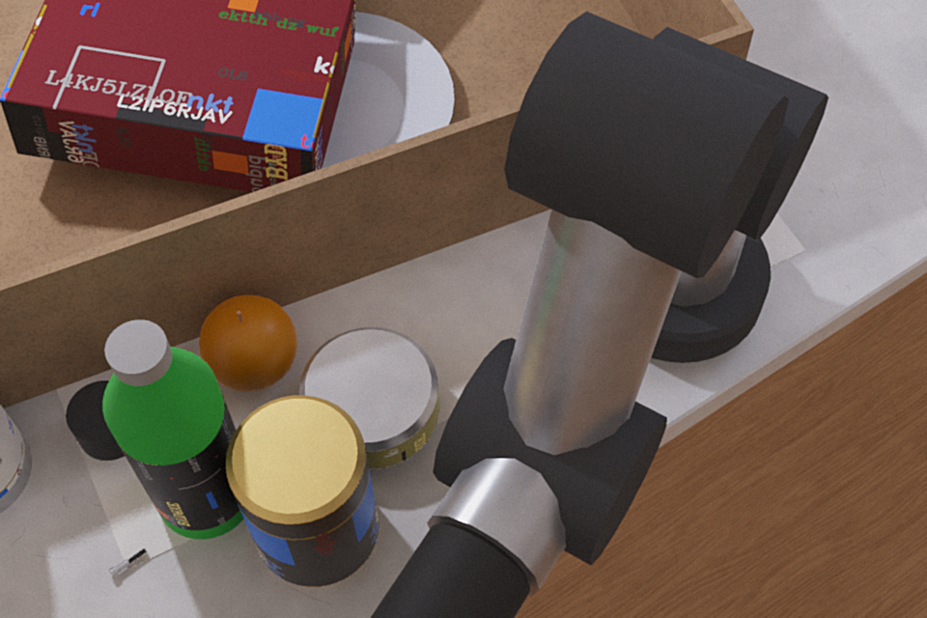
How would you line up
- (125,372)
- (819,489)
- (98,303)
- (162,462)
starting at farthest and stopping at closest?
(819,489) → (98,303) → (162,462) → (125,372)

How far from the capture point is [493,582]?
626 millimetres

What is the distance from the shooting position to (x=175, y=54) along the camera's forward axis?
0.861 metres

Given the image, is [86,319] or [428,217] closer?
[86,319]

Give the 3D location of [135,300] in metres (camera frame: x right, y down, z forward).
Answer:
(-0.199, -0.005, 0.785)

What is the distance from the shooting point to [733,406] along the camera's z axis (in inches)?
63.00

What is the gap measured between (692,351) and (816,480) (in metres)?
0.805

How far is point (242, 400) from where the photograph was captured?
2.698 feet

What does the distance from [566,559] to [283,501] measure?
2.892 feet

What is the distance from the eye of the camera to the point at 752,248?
83.3 cm

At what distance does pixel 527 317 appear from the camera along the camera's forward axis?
0.625 m

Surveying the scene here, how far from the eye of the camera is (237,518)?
77.2cm

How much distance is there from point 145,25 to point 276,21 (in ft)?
0.288

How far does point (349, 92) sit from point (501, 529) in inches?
16.48

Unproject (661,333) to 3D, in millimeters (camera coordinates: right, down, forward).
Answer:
(123, 15, 804)

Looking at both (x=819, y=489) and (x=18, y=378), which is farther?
(x=819, y=489)

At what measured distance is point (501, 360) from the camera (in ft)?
2.203
